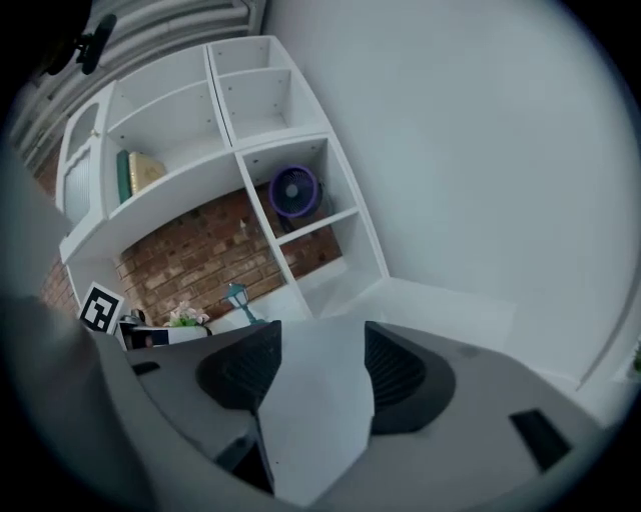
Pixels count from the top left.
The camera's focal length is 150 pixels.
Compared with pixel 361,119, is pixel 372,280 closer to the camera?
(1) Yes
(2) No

2

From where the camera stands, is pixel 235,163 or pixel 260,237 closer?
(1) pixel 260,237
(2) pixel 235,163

2

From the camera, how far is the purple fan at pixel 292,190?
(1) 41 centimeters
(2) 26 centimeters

1

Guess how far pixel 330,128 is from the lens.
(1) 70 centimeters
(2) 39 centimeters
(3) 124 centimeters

2

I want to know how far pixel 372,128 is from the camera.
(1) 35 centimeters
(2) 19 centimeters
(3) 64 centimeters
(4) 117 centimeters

1

